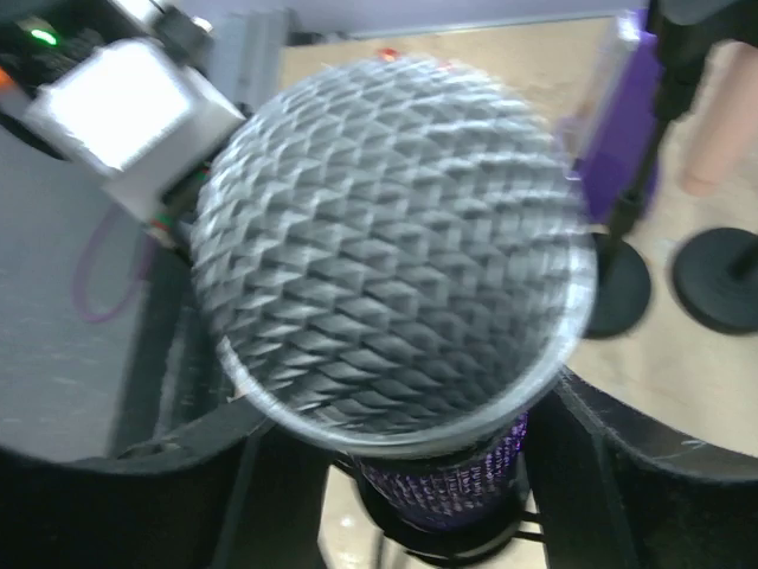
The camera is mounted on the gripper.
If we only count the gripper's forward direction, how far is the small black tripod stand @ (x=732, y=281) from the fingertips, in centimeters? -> Roughly 24.7 centimeters ahead of the tips.
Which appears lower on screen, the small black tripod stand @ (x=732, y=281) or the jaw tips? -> In the photo, the jaw tips appear lower than the small black tripod stand @ (x=732, y=281).
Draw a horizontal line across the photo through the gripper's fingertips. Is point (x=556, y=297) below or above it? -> Point (x=556, y=297) appears above the gripper's fingertips in the photo.
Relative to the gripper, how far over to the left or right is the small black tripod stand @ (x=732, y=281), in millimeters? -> Roughly 281 millimeters to the right.
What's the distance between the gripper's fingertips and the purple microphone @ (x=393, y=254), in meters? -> I'd put it at 0.093 meters.
